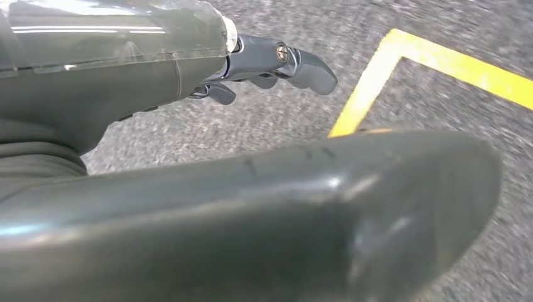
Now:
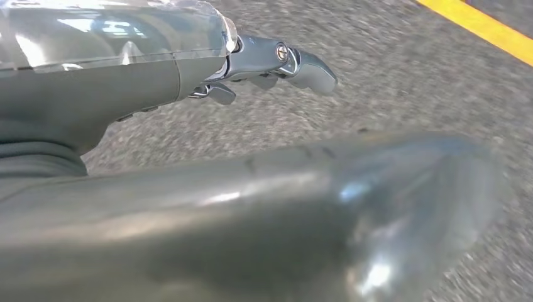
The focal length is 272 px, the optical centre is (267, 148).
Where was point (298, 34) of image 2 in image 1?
out of view
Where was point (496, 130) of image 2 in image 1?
out of view
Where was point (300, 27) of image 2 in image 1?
out of view
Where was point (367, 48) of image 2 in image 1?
out of view
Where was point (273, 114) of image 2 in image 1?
[296, 24]
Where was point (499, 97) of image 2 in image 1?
out of view
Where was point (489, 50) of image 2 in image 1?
out of view
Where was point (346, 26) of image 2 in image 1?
out of view
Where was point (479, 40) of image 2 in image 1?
out of view
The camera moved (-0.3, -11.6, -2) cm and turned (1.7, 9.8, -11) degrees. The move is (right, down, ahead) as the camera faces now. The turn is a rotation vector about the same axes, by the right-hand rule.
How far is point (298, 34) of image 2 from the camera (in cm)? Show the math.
Same point in image 1: out of view, so can't triangulate
Estimated depth ≈ 43.9 cm
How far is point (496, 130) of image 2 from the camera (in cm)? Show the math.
Same point in image 1: out of view, so can't triangulate
Estimated depth ≈ 41.2 cm
